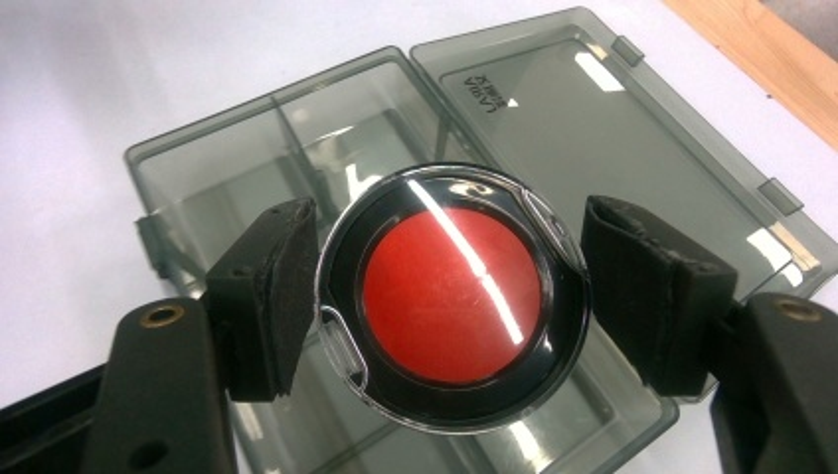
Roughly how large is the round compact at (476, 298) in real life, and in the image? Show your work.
Physical size ≈ 5.4 cm
Opposite edges: (319, 298), (587, 298)
Size in pixels = 587 - 319 = 268 px
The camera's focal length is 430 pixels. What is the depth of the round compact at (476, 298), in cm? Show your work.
Distance from the camera = focal length * physical size / size in pixels = 430 * 5.4 / 268 = 8.7 cm
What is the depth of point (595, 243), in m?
0.09
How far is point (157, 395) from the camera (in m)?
0.05
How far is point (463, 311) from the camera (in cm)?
8.4
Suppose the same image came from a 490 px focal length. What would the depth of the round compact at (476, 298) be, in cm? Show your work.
Distance from the camera = focal length * physical size / size in pixels = 490 * 5.4 / 268 = 9.9 cm
